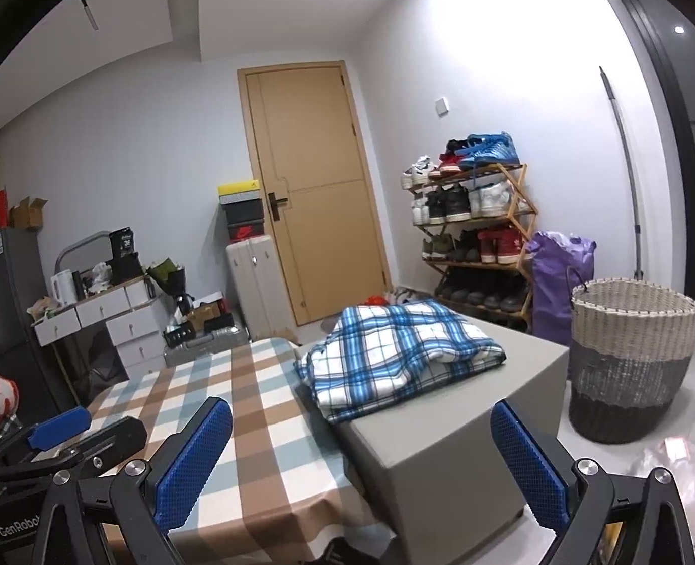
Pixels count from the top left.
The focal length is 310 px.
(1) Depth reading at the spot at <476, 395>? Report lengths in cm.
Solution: 38
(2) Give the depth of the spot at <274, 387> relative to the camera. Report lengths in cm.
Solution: 62
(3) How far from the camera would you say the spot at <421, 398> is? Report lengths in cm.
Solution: 41
